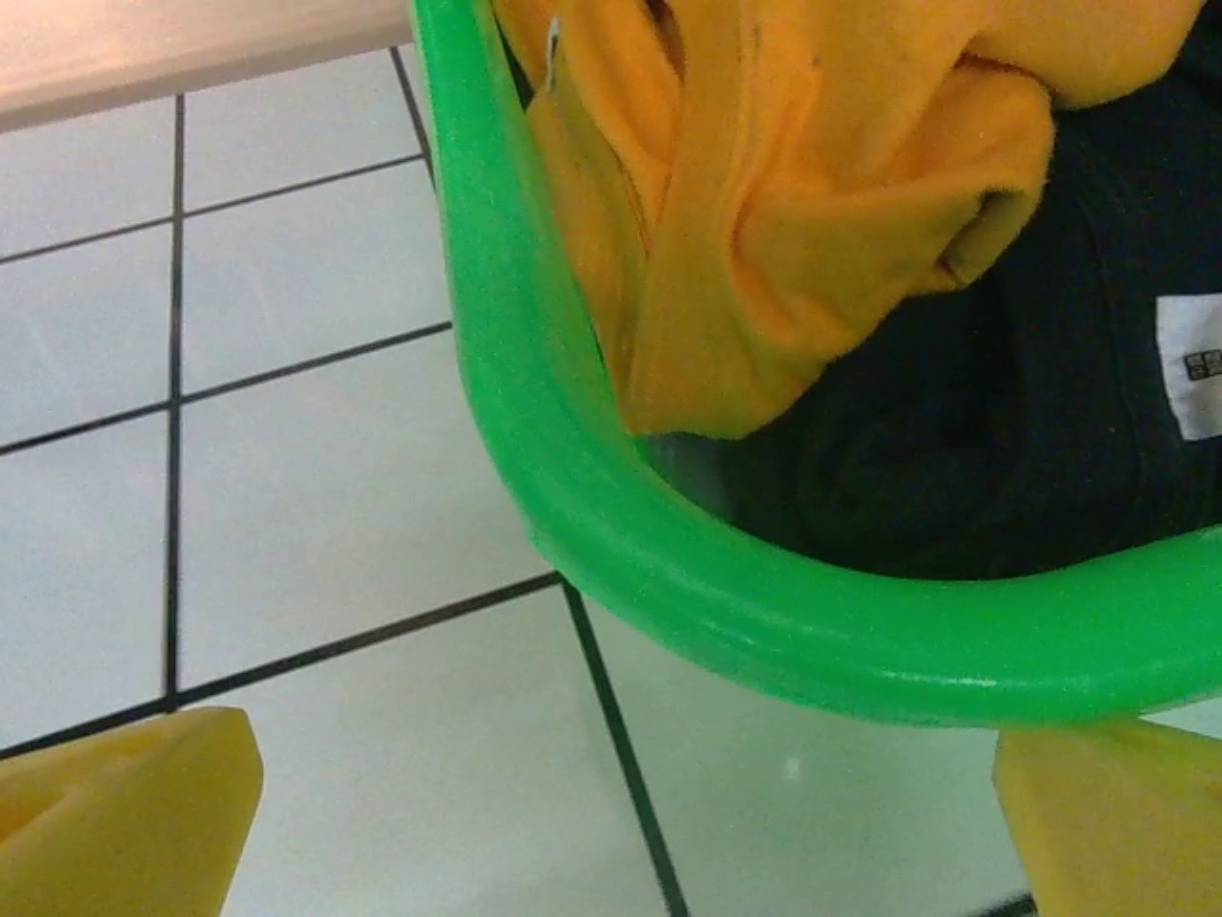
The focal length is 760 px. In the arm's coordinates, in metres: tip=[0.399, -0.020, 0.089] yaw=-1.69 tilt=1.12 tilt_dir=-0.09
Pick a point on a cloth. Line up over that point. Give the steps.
Cloth: at (774, 170)
Spot straight below the gripper: (653, 863)
Gap right in the image ≈ 0.028 m
Gap up in the image ≈ 0.084 m
Image right, in the arm's axes = (cos(yaw), sin(yaw)) = (cos(-1.69), sin(-1.69)) = (-0.119, -0.993)
Image up, in the arm's axes = (-sin(yaw), cos(yaw)) = (0.993, -0.119)
Move = gap right × image right + gap up × image up = 0.028 × (-0.119, -0.993) + 0.084 × (0.993, -0.119) = (0.080, -0.038) m
Target = tip + move = (0.399, -0.020) + (0.080, -0.038) = (0.479, -0.058) m
Length of the move = √(0.080² + (-0.038)²) = 0.089 m
Already lined up (within 0.02 m)? 0.089 ≥ 0.02, so no
